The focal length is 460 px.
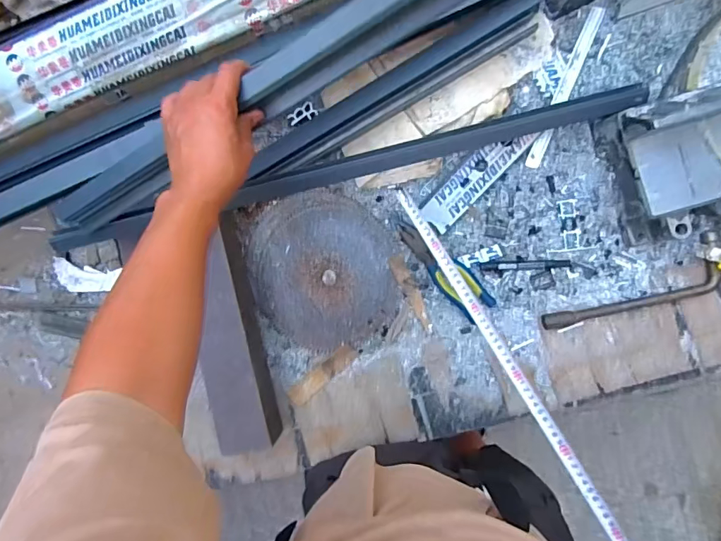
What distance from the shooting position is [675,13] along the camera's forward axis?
690mm

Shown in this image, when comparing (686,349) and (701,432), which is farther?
(701,432)

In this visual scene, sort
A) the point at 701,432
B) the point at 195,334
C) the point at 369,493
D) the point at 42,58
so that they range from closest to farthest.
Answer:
the point at 195,334
the point at 369,493
the point at 42,58
the point at 701,432

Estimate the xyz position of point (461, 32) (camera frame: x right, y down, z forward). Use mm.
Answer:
(149, -356, 706)

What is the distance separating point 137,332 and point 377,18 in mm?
385

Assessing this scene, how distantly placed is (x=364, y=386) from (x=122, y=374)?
467 mm

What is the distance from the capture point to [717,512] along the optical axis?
1425 mm

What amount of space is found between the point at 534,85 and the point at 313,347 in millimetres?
532

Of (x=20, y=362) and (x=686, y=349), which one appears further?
(x=20, y=362)

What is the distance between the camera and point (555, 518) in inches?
29.42

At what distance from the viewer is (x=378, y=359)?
753 millimetres

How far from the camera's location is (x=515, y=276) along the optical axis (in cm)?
72.9

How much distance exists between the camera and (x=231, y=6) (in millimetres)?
653

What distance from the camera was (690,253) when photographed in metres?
0.698

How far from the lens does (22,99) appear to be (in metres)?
0.669

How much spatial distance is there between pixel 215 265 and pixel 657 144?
62.4 cm

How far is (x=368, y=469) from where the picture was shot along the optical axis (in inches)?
21.22

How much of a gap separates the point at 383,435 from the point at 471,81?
569 mm

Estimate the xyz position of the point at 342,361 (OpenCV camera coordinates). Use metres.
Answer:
(-0.031, 0.150, 0.758)

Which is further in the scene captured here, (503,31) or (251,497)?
(251,497)

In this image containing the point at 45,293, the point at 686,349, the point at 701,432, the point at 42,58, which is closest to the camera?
the point at 42,58

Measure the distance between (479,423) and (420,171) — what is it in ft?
1.326

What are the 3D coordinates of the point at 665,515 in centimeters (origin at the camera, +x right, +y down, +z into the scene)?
(86.4, 69.9, 139.2)
